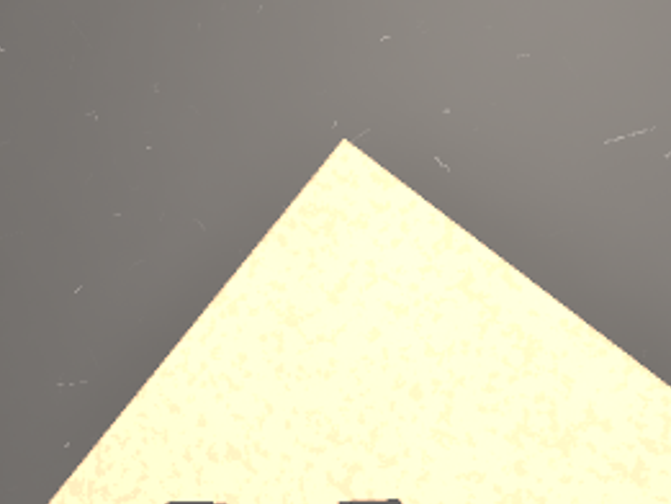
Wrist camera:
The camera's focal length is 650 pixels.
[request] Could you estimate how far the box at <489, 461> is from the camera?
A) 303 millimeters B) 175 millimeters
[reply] B
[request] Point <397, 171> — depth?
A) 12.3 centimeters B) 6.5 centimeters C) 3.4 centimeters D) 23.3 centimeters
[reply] D
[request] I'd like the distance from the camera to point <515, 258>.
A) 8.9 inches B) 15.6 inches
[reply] A
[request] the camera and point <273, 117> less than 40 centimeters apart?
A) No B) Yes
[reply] B
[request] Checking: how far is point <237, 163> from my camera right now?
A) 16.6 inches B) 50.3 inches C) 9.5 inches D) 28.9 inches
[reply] C
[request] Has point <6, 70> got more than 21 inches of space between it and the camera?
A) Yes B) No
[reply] B
